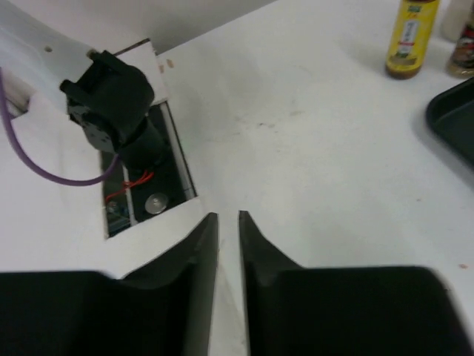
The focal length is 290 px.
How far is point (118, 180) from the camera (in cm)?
41.6
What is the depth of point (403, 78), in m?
0.378
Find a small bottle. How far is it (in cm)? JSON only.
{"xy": [461, 62], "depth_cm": 34.8}
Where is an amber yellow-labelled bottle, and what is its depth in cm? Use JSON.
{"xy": [417, 14], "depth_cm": 31.2}
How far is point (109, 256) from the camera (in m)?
0.353
